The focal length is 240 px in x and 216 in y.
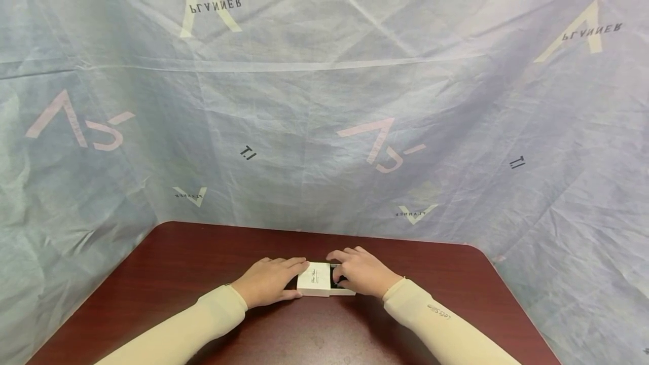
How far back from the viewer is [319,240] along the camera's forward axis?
0.737 meters

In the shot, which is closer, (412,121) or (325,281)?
(412,121)

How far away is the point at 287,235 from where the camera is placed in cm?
74.0

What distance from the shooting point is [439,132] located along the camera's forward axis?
19.62 inches

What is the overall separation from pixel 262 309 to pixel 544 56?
784 mm

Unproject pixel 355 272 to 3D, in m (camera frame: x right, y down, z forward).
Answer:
(0.066, 0.205, 0.494)

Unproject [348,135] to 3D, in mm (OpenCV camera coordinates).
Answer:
(51, -108, 496)

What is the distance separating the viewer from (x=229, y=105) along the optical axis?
1.491ft

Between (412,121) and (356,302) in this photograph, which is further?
(356,302)

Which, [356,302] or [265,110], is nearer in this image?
[265,110]

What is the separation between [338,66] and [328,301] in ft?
1.800

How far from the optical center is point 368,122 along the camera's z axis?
1.580 ft

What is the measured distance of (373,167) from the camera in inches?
21.22

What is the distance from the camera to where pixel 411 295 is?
0.433m

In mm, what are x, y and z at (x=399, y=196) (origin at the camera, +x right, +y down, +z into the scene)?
(205, 42, 645)

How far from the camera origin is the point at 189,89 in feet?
1.451

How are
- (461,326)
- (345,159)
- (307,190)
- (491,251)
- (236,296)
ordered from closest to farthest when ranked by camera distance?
(461,326), (236,296), (345,159), (307,190), (491,251)

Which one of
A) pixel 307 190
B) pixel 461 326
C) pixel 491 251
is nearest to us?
pixel 461 326

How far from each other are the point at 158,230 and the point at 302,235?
0.424 meters

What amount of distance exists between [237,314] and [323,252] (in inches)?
11.40

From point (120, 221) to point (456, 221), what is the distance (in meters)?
0.885

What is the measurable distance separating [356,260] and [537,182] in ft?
1.585

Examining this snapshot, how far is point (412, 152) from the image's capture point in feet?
1.700
